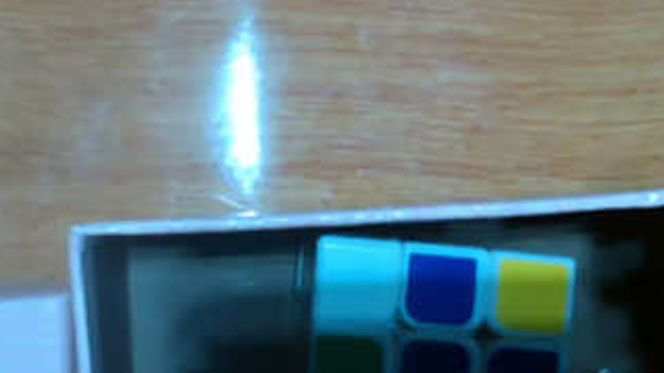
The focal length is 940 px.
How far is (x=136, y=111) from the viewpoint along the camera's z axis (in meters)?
0.26

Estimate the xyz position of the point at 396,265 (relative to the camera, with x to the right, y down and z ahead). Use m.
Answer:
(0.014, 0.017, 0.202)

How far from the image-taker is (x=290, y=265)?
0.845 feet

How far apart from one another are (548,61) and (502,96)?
0.052ft

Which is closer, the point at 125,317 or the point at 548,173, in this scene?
the point at 125,317

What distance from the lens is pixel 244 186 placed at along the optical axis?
25.9 centimetres

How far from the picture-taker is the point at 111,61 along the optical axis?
256 millimetres

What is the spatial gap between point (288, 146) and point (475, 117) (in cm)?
5.2

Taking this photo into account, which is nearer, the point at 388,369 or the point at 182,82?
the point at 388,369

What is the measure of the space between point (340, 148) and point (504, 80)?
0.05m

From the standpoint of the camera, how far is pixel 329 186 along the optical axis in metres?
0.26

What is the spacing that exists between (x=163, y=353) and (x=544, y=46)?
0.441 feet

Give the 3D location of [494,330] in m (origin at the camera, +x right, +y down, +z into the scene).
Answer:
(0.034, 0.030, 0.204)

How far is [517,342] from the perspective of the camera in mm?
205

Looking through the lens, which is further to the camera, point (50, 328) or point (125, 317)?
point (125, 317)

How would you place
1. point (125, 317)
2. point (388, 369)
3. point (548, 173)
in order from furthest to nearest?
1. point (548, 173)
2. point (125, 317)
3. point (388, 369)

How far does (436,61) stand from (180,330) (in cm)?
10.2

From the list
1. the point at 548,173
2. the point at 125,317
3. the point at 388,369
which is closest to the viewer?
the point at 388,369

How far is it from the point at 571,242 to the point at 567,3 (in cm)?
6.6

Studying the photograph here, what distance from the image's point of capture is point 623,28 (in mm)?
271

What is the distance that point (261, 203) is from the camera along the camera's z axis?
0.851 ft

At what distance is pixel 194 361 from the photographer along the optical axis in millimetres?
254

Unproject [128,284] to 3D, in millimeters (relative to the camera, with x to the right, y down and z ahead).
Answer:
(-55, 27, 252)
